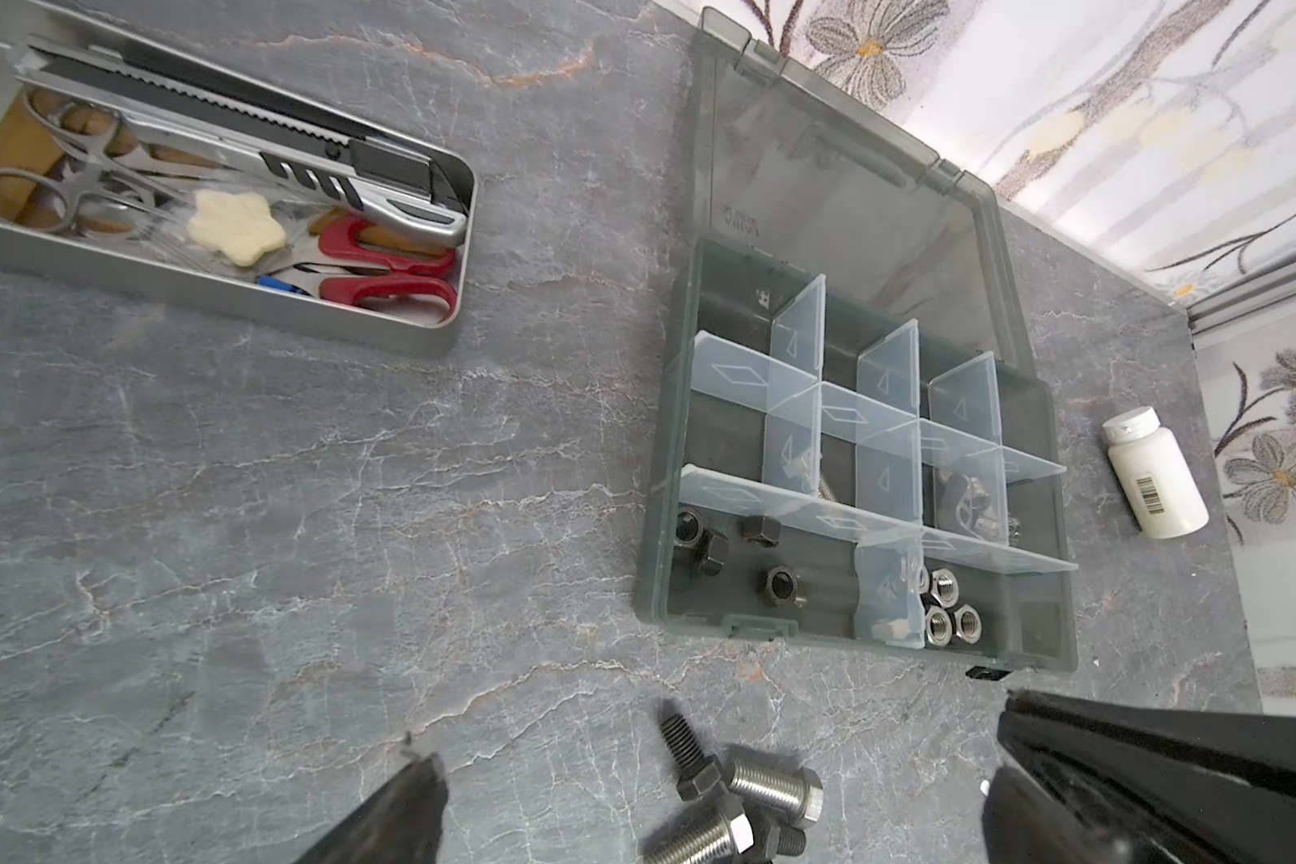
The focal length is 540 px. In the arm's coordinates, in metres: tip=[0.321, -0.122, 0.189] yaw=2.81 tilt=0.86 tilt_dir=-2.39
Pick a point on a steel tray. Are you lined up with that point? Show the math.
Steel tray: at (170, 285)
Going straight down, the gripper lands at: (522, 699)
Offset right in the picture ≈ -0.142 m
Offset up in the picture ≈ 0.145 m
Picture right, in the arm's axes = (cos(yaw), sin(yaw)) = (cos(2.81), sin(2.81)) = (-0.946, 0.326)
Picture up, in the arm's axes = (-sin(yaw), cos(yaw)) = (-0.326, -0.946)
Move = offset right × picture right + offset up × picture up = -0.142 × (-0.946, 0.326) + 0.145 × (-0.326, -0.946) = (0.087, -0.183) m
New position = tip + move = (0.321, -0.122) + (0.087, -0.183) = (0.408, -0.305) m
Length of the move = √(0.087² + (-0.183)²) = 0.203 m
Lined up (within 0.02 m)? 0.203 ≥ 0.02, so no
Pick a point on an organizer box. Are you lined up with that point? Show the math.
Organizer box: at (655, 503)
Going straight down, the gripper lands at: (522, 699)
Offset right in the picture ≈ 0.052 m
Offset up in the picture ≈ 0.083 m
Picture right, in the arm's axes = (cos(yaw), sin(yaw)) = (cos(2.81), sin(2.81)) = (-0.946, 0.326)
Picture up, in the arm's axes = (-sin(yaw), cos(yaw)) = (-0.326, -0.946)
Move = offset right × picture right + offset up × picture up = 0.052 × (-0.946, 0.326) + 0.083 × (-0.326, -0.946) = (-0.076, -0.062) m
New position = tip + move = (0.321, -0.122) + (-0.076, -0.062) = (0.245, -0.184) m
Length of the move = √((-0.076)² + (-0.062)²) = 0.098 m
Lined up (within 0.02 m)? 0.098 ≥ 0.02, so no
